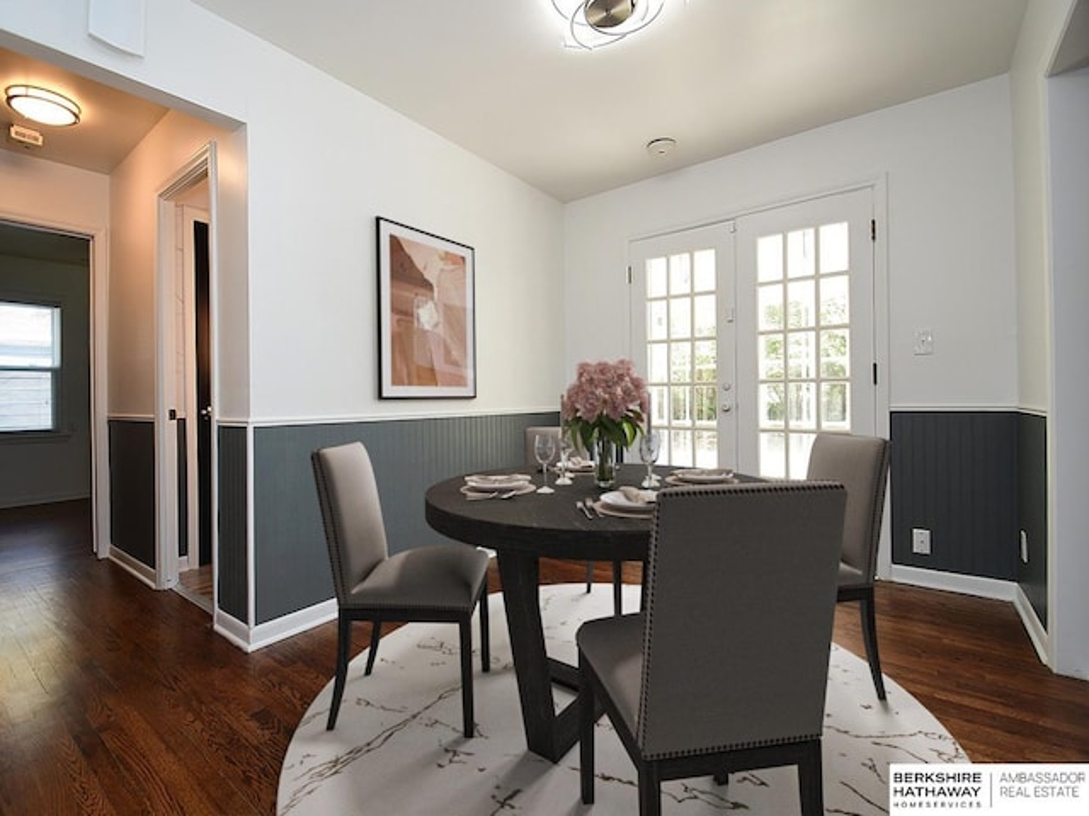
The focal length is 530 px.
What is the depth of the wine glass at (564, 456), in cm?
200.8
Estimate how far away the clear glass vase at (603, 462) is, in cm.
180.5
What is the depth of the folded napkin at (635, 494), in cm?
148.7
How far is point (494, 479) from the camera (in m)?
1.875
